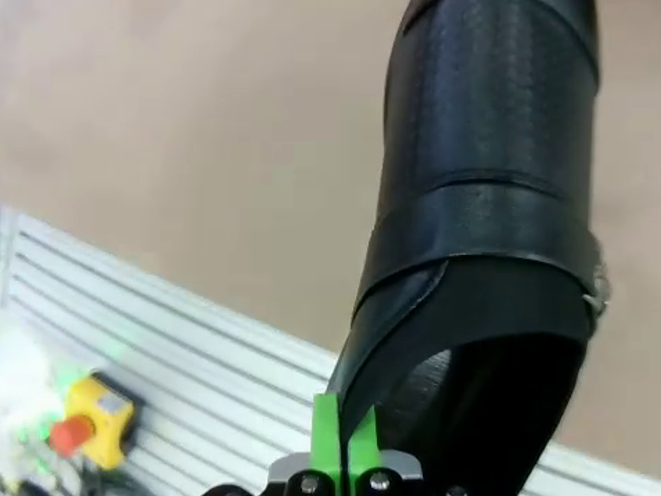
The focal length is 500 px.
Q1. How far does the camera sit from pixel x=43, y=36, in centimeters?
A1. 36.6

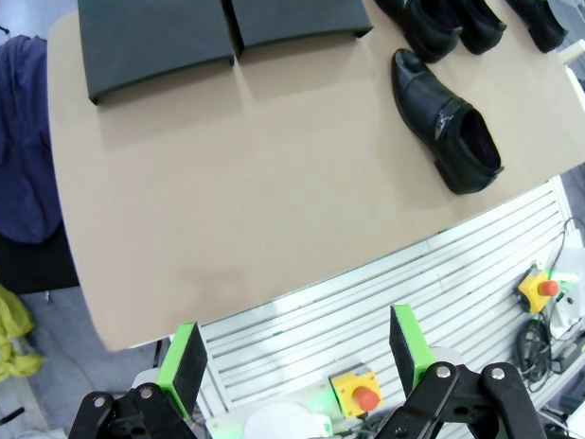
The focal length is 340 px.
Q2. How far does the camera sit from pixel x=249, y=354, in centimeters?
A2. 58.3

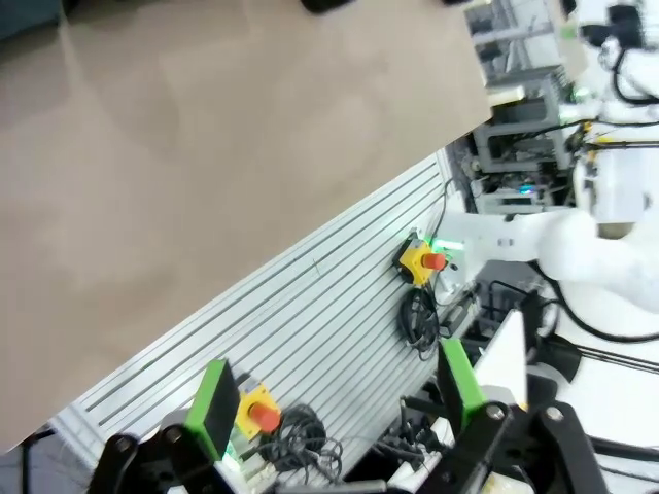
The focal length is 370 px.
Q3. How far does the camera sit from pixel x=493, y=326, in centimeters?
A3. 265.6

